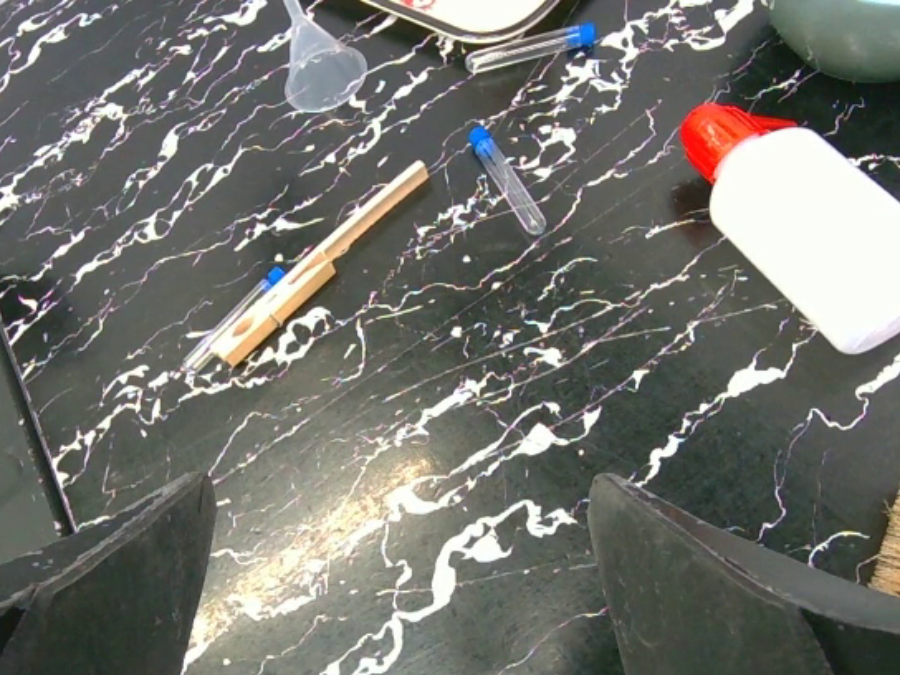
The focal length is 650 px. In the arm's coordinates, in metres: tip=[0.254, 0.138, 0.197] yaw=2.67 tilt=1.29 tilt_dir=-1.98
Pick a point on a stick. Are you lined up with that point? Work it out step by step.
Stick: at (305, 278)
Going straight down, the gripper lands at: (493, 591)
Gap right in the image ≈ -0.102 m
Gap up in the image ≈ 0.188 m
Image right, in the arm's axes = (cos(yaw), sin(yaw)) = (cos(2.67), sin(2.67)) = (-0.891, 0.454)
Image up, in the arm's axes = (-sin(yaw), cos(yaw)) = (-0.454, -0.891)
Move = gap right * image right + gap up * image up = -0.102 * (-0.891, 0.454) + 0.188 * (-0.454, -0.891) = (0.006, -0.214) m
Goal = tip + move = (0.254, 0.138) + (0.006, -0.214) = (0.260, -0.076) m
Distance to move = sqrt(0.006^2 + (-0.214)^2) = 0.214 m
Lined up (within 0.02 m)? 0.214 >= 0.02, so no
